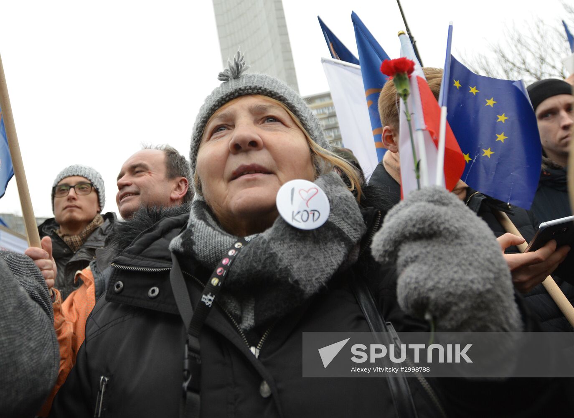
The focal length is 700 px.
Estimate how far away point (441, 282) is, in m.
0.935
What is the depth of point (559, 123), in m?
1.919
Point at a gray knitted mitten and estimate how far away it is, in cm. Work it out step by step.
Pixel: (447, 264)
Opposite edges: (397, 205), (503, 330)
Span in pixels = sqrt((503 - 397)**2 + (330 - 205)**2) = 164 px
Real span ~ 22.1 cm
Depth = focal length * real span / span in pixels = 700 * 22.1 / 164 = 94.3 cm
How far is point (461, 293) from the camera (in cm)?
93.3
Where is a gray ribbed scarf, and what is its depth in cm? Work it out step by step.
Pixel: (276, 255)
Opposite edges: (183, 264), (364, 233)
Span in pixels = sqrt((364 - 183)**2 + (264 - 233)**2) = 184 px
Real span ~ 32.0 cm
Depth = focal length * real span / span in pixels = 700 * 32.0 / 184 = 121.7 cm
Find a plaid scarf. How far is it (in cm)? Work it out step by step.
Pixel: (82, 235)
Opposite edges: (67, 243), (103, 219)
Span in pixels = sqrt((103 - 67)**2 + (243 - 219)**2) = 43 px
Real span ~ 15.0 cm
Depth = focal length * real span / span in pixels = 700 * 15.0 / 43 = 244.2 cm
